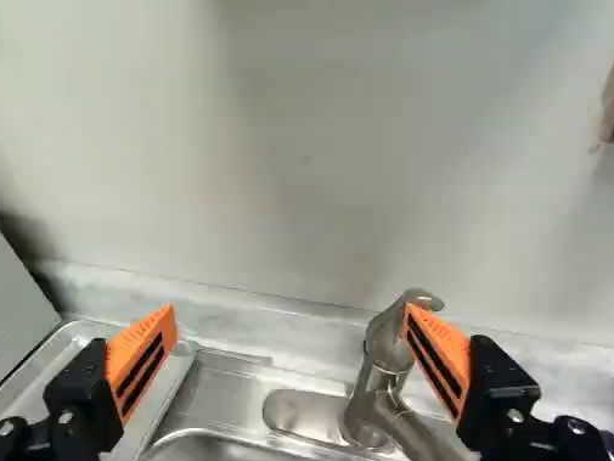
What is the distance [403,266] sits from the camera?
350mm

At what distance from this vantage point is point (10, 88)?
0.977 feet

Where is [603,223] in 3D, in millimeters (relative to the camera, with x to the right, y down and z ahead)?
(278, -6, 285)

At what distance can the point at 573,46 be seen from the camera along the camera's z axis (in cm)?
22.1

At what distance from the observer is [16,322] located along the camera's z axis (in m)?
0.359

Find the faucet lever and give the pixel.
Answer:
[421, 299]

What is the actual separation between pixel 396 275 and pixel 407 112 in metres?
0.186

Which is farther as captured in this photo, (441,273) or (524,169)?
(441,273)

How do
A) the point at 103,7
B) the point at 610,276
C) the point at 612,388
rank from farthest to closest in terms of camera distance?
the point at 612,388
the point at 610,276
the point at 103,7

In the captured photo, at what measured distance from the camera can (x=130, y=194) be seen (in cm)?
35.2

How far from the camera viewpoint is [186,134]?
300 millimetres

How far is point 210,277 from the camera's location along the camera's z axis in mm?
413

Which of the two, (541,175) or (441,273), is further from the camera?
(441,273)

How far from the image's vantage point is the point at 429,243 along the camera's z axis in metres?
0.327

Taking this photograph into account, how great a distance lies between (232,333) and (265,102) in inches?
12.91

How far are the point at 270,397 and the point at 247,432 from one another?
50mm

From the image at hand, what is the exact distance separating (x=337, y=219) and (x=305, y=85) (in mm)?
138

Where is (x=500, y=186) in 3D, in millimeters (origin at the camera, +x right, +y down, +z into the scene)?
(179, -40, 283)
